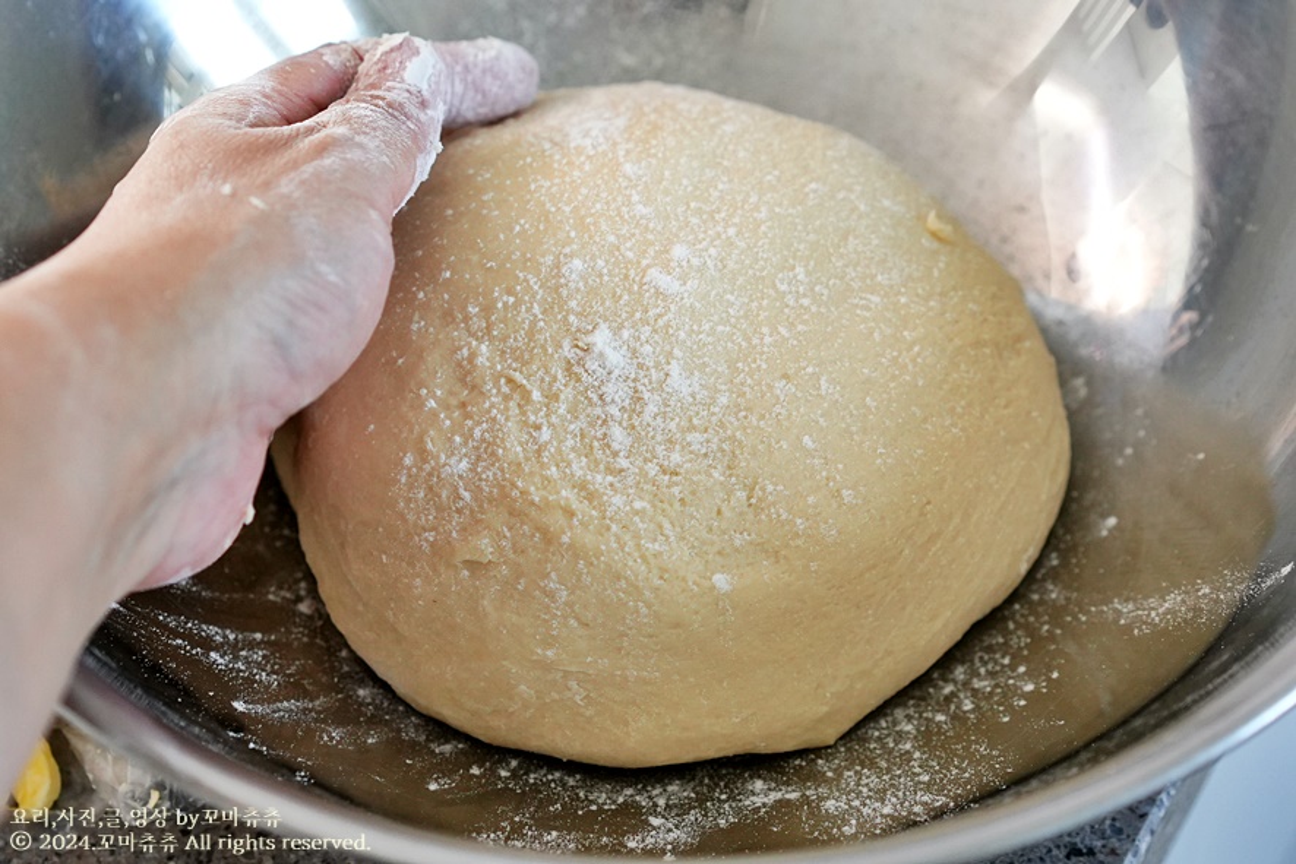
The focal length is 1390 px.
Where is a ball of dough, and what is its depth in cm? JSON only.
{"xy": [673, 436], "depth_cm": 41.6}
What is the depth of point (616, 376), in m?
0.418
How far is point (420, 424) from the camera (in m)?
0.424
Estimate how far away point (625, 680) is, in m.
0.419
